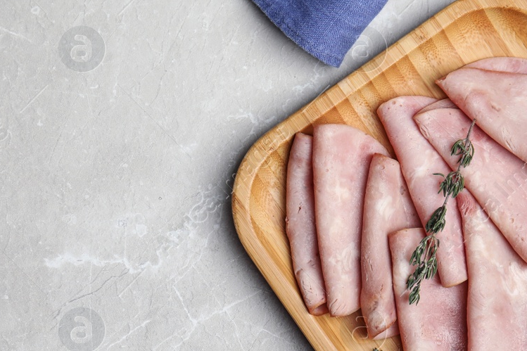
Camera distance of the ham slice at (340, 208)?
It's 40.2 cm away.

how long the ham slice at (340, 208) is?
Approximately 9.6 cm.

